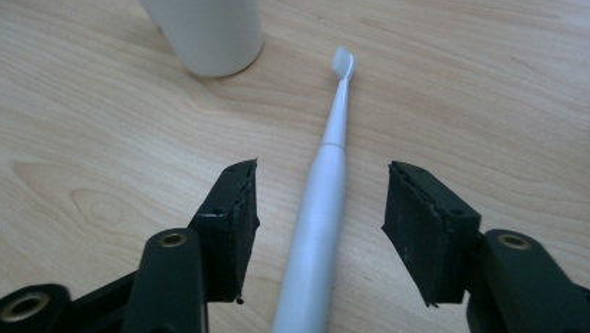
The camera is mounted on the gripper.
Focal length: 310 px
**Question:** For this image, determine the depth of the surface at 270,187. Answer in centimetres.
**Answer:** 19.8

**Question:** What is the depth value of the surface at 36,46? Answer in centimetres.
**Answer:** 27.8

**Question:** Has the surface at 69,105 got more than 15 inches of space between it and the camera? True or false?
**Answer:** false

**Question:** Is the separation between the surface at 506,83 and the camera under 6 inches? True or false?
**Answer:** false

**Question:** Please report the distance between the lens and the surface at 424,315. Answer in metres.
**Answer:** 0.158

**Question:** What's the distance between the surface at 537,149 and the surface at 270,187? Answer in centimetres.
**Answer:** 16.9

